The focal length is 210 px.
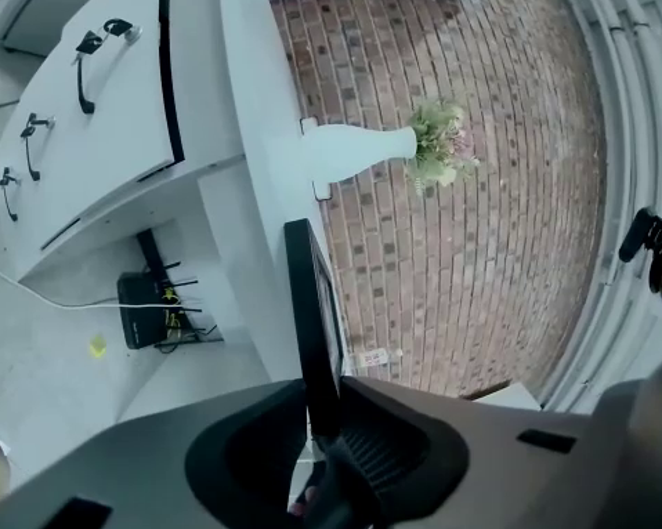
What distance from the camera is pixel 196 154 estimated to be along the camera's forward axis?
15.3cm

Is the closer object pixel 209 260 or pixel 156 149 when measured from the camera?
pixel 156 149

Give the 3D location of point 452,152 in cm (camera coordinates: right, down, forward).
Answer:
(19.9, -18.3, 29.0)

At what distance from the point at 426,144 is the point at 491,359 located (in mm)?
1363

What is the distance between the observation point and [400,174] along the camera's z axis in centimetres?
67.8

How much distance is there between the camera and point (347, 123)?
0.615 m

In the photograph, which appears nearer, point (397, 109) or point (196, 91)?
point (196, 91)

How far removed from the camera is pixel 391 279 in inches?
32.28

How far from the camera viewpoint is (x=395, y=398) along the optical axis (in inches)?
2.97

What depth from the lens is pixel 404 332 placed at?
92.1 cm

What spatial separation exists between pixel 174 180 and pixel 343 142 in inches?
10.01

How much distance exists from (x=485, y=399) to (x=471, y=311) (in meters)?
0.791

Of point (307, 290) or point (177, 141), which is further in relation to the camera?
point (177, 141)

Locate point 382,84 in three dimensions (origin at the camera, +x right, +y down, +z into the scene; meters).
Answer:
(0.174, -0.608, 0.567)

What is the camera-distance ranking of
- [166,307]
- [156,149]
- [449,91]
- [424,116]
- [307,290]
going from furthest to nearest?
[166,307] > [449,91] > [424,116] > [156,149] > [307,290]

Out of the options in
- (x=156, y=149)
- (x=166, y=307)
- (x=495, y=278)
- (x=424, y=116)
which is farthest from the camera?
(x=495, y=278)

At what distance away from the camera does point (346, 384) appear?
9.7 cm

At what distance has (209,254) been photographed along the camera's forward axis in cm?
62.5

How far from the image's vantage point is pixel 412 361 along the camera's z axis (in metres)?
0.994

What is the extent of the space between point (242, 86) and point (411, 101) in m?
0.751

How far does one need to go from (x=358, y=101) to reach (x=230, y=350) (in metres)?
1.012

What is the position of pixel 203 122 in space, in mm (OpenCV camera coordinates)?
(-109, -124, 143)

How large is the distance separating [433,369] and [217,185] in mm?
1282
